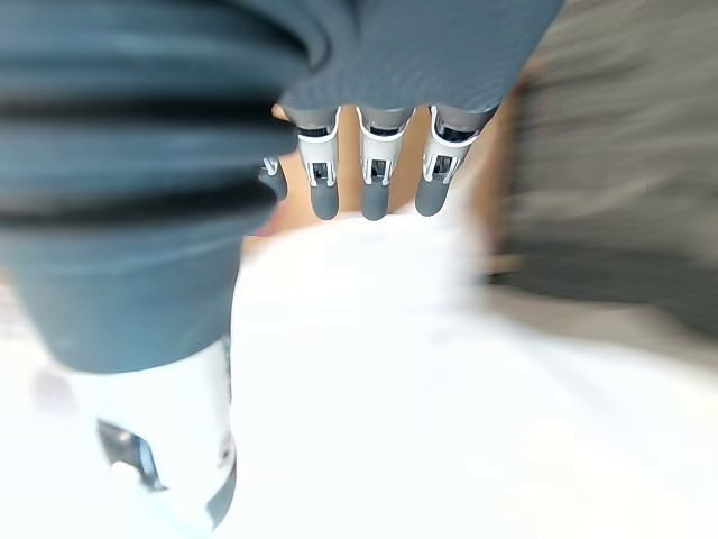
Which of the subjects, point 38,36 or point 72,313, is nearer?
point 38,36

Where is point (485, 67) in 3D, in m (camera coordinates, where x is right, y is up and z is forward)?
(0.026, 0.041, 0.065)

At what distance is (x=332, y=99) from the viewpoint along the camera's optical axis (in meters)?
0.068

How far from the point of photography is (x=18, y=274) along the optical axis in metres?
0.051

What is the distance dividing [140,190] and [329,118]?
0.310ft

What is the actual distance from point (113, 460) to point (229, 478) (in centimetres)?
3.0

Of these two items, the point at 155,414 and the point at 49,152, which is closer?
the point at 49,152

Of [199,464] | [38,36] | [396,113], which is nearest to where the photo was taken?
[38,36]

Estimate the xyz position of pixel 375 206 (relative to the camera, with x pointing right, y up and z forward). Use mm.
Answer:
(14, 41, 182)

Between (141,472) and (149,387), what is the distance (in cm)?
2.6

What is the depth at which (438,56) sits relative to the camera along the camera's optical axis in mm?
61

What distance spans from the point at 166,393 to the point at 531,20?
93 millimetres

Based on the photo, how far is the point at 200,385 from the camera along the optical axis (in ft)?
0.232

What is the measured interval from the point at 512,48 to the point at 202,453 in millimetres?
106

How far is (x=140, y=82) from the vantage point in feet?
0.136

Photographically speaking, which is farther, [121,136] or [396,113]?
[396,113]

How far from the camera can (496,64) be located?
6.5 centimetres

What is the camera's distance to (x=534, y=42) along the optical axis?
6.1cm

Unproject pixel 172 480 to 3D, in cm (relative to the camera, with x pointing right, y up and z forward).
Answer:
(-4.2, -4.6, 7.9)

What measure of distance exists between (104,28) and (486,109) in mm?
78

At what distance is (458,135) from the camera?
128 mm

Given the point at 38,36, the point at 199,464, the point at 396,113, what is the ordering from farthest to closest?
the point at 396,113 → the point at 199,464 → the point at 38,36

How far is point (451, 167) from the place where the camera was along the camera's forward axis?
14.7 centimetres
